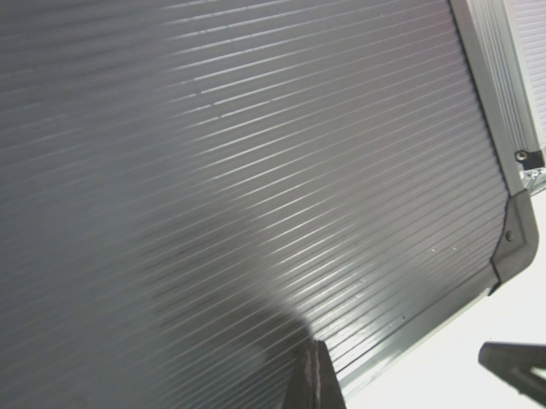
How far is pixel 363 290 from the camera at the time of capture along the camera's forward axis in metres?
0.11

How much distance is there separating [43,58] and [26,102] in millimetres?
14

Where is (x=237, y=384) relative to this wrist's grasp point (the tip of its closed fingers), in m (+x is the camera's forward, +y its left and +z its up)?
(0.004, 0.023, -0.019)

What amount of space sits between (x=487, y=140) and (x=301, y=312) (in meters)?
0.14

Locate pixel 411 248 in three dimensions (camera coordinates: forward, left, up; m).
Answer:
(0.108, -0.069, -0.021)

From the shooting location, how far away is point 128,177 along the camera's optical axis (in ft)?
0.28

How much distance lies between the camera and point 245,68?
9.5 cm

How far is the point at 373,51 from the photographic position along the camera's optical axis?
0.10m

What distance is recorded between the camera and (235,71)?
9.4 centimetres

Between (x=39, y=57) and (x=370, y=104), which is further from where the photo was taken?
(x=370, y=104)

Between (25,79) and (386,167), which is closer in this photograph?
(25,79)

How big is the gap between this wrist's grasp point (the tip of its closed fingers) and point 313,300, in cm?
1.8

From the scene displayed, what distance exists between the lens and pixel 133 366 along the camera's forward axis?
0.292ft

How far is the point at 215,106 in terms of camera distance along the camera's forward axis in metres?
0.09

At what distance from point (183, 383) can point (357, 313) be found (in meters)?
0.08

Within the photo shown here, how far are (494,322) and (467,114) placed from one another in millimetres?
238

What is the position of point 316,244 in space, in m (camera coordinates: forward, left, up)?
(0.103, -0.020, -0.017)

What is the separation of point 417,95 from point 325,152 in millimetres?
56

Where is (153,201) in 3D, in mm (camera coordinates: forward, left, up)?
(88, 43, 1)

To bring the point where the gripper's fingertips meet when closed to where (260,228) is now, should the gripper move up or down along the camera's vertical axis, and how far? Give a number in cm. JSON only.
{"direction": "up", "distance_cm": 4.4}

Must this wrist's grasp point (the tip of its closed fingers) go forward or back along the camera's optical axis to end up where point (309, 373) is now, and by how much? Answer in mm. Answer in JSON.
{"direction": "back", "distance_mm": 24}

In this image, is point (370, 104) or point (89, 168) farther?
point (370, 104)

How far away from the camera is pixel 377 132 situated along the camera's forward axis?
4.21 inches

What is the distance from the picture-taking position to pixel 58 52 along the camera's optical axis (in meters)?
0.08

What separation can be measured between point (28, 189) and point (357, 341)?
13.7cm
